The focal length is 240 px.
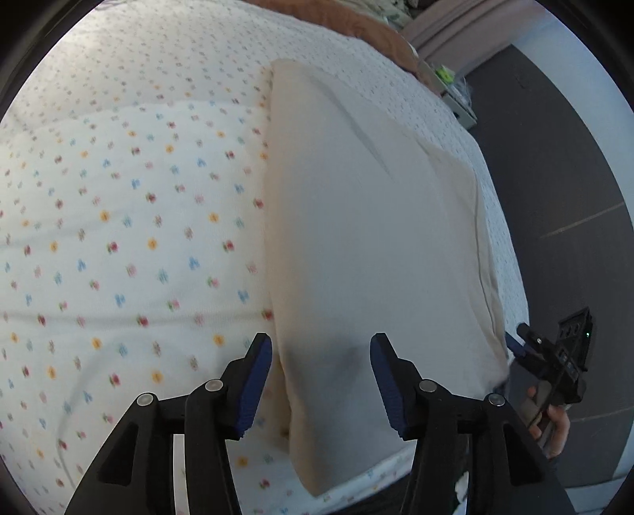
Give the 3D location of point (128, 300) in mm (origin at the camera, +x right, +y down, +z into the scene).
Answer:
(-119, 16, 120)

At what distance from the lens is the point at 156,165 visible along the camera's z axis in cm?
14.8

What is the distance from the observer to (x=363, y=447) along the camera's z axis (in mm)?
129

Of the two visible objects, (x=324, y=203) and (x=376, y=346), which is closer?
(x=376, y=346)

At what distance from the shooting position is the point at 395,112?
1.251ft

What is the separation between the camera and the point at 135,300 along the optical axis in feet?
0.403

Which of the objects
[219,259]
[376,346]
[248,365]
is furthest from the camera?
[219,259]

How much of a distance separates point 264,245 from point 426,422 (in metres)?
0.154

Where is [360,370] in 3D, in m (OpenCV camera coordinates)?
(0.028, 0.061, 0.148)

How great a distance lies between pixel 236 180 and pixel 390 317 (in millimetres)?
162

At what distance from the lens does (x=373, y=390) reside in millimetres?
147

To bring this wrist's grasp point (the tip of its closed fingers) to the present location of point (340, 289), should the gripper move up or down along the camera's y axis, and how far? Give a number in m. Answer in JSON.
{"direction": "up", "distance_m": 0.026}

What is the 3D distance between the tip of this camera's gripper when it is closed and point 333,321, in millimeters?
23

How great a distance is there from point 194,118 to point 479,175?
2.306 feet

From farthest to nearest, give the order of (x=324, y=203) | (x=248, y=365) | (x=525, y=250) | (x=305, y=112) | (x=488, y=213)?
(x=525, y=250)
(x=488, y=213)
(x=305, y=112)
(x=324, y=203)
(x=248, y=365)

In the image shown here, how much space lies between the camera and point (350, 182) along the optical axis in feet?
0.669

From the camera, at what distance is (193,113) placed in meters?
0.174

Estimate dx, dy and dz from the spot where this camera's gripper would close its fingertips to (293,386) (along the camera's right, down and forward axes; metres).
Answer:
(-0.014, 0.030, 0.002)

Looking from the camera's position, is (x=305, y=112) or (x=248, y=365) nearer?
(x=248, y=365)

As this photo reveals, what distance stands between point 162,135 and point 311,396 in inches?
9.14

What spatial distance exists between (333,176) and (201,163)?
110 mm

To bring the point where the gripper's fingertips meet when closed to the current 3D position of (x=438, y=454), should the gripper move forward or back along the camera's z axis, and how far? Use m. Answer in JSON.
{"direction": "back", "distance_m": 0.086}

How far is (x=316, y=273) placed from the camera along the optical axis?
0.155 metres

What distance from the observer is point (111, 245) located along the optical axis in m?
0.120

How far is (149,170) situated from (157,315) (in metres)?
0.112

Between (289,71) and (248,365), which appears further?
(289,71)

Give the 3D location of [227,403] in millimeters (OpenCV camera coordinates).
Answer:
(-30, 42, 69)
